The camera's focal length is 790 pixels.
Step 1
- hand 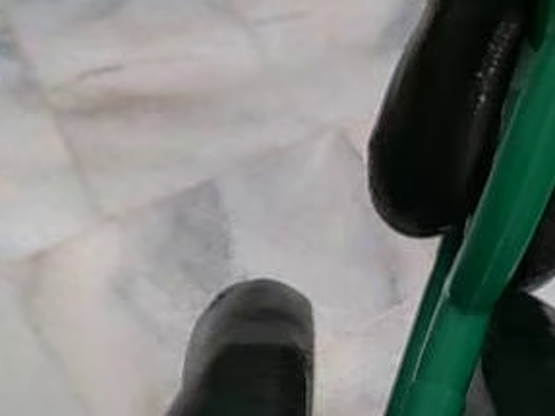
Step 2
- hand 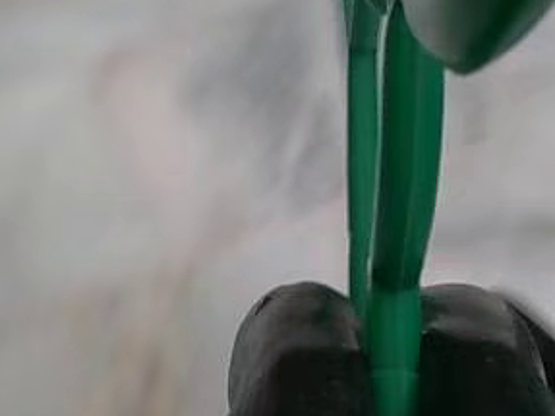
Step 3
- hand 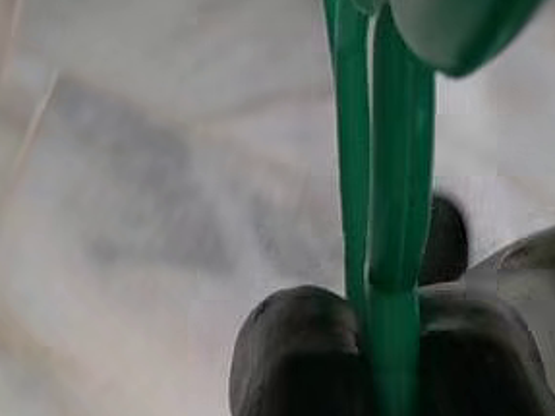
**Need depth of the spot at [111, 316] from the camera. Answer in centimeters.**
63.6

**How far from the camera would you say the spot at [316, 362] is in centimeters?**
7.0

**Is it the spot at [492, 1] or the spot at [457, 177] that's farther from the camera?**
spot at [457, 177]

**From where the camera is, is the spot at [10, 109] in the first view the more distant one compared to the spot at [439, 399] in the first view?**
Yes.

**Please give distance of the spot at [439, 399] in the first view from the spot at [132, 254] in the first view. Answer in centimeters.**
84.4

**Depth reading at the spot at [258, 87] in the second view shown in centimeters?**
87.3

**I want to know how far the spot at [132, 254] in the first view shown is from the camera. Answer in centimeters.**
90.0

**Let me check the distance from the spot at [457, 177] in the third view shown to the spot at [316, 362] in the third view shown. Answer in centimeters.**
56.5

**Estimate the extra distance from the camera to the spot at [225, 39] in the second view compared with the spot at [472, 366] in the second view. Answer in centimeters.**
82.1

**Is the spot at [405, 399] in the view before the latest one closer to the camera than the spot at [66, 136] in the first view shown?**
Yes.

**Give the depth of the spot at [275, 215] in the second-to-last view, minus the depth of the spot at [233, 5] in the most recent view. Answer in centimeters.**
20.6

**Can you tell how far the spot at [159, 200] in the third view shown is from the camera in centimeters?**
63.0

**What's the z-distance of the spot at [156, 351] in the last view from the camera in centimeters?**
63.5

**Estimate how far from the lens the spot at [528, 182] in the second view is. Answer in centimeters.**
84.0

